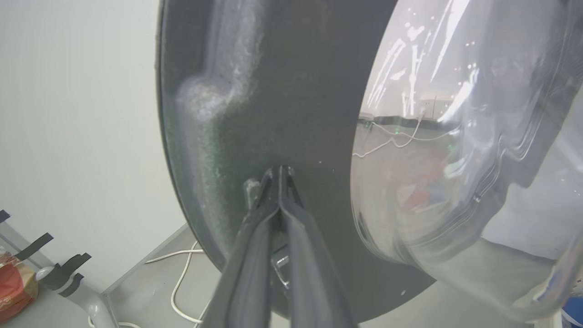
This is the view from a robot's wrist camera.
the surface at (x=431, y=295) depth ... 50 cm
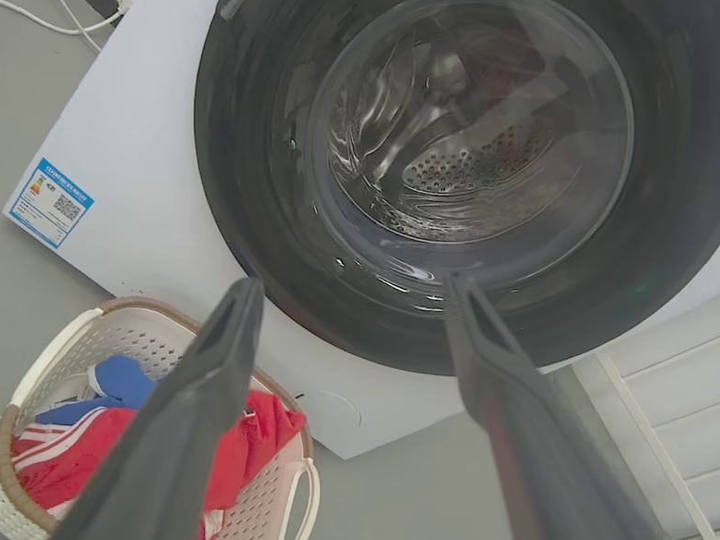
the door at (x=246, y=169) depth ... 44 cm
